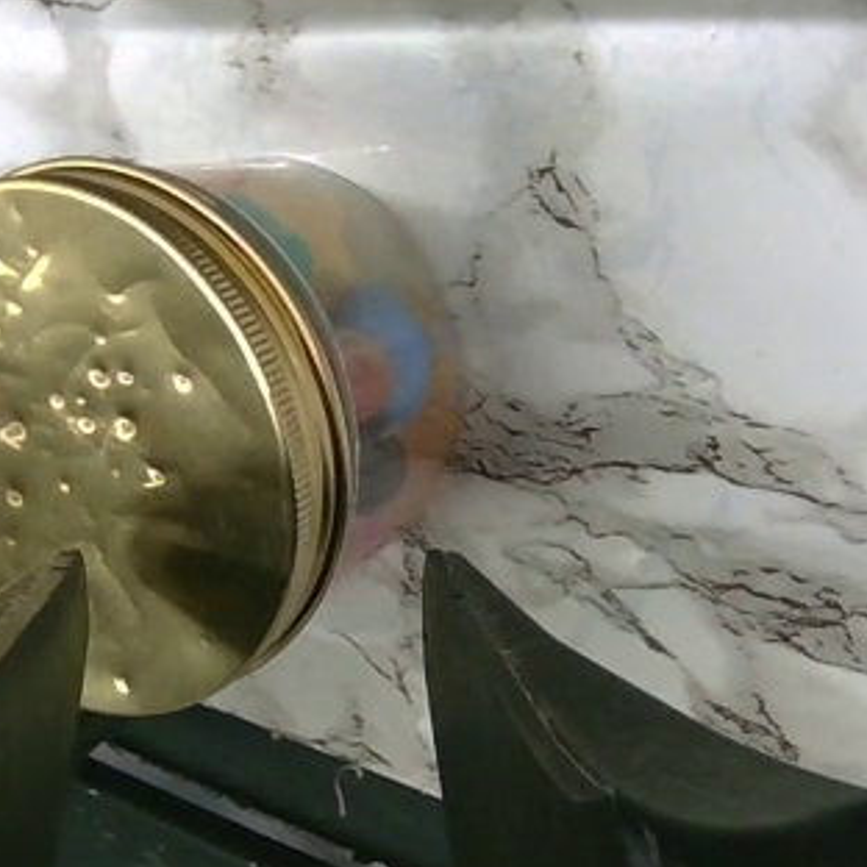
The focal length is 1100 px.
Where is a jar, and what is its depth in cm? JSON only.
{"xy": [182, 376], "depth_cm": 14.4}
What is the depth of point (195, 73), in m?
0.21
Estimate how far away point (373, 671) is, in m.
0.22
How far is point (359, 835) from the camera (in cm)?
24.0
